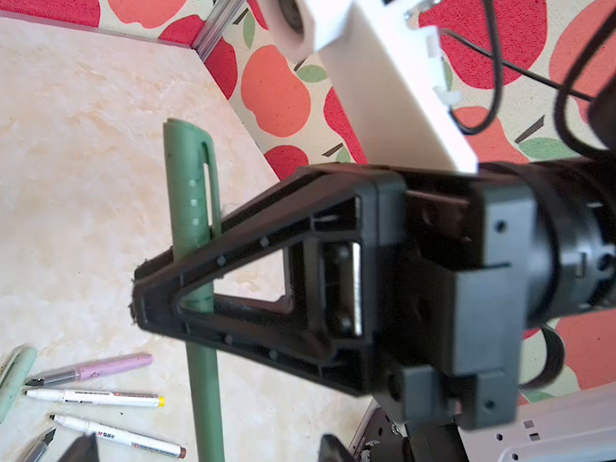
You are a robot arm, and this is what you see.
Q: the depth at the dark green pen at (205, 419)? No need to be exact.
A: Close to 6 in.
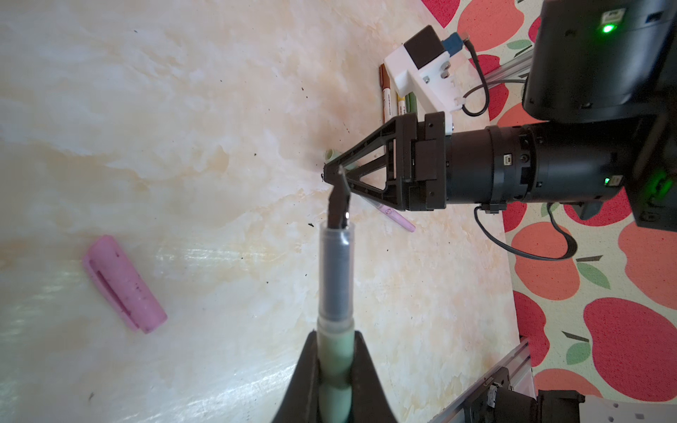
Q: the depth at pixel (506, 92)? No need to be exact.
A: Close to 29 in.
